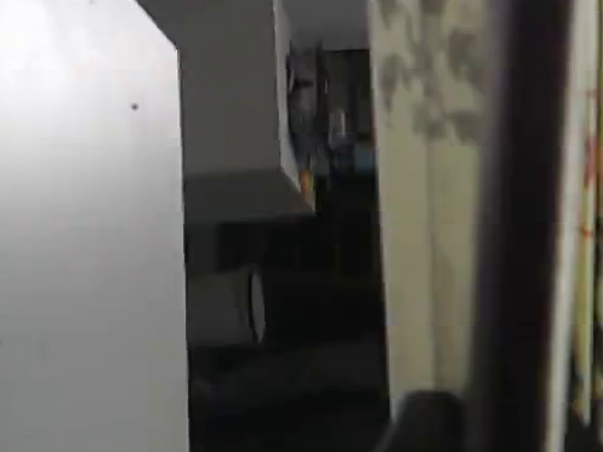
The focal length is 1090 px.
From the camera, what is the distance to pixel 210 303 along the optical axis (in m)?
3.232

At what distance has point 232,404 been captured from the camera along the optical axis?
311.3 cm

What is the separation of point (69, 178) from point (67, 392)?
88mm

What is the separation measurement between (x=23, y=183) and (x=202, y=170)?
1.737m

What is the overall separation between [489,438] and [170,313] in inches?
21.46

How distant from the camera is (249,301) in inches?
127.35

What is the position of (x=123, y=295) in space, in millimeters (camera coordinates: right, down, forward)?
(-83, 33, 537)

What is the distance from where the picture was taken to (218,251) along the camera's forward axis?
11.160 ft

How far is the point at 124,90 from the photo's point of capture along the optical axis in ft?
1.855

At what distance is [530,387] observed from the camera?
0.260 ft

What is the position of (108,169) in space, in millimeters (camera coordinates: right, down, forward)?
(-89, -27, 529)

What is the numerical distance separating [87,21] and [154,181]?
0.370 ft

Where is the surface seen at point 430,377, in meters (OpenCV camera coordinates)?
(0.014, 0.017, 0.124)

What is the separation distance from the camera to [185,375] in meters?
0.638

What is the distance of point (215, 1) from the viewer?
2231 millimetres

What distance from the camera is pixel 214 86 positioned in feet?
7.138
